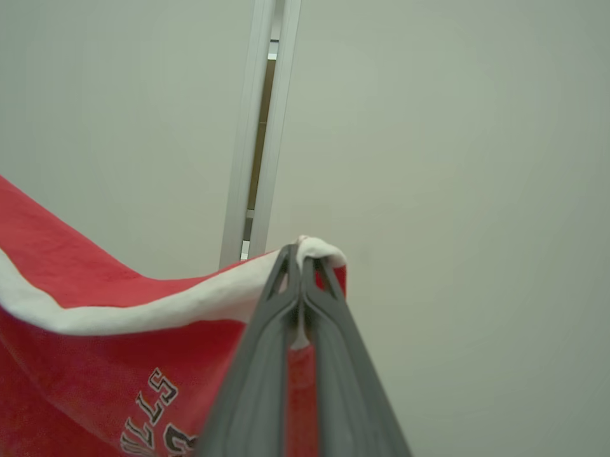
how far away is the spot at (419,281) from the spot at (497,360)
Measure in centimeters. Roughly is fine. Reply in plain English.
A straight line from the spot at (497,360) to the spot at (419,281) would be 19cm long.
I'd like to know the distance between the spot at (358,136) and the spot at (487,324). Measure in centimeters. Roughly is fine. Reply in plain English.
The spot at (358,136) and the spot at (487,324) are 40cm apart.
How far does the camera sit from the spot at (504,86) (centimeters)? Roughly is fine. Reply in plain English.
From the viewpoint of this photo, the spot at (504,86) is 55cm away.
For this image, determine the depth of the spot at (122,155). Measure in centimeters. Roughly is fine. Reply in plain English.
From where the picture was taken, the spot at (122,155) is about 59cm away.
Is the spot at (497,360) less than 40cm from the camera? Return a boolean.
false
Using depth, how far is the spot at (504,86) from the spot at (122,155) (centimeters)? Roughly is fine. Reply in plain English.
The Euclidean distance from the spot at (504,86) to the spot at (122,155) measures 71cm.
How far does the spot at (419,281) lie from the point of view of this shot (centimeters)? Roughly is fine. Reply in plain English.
The spot at (419,281) is at a depth of 56cm.
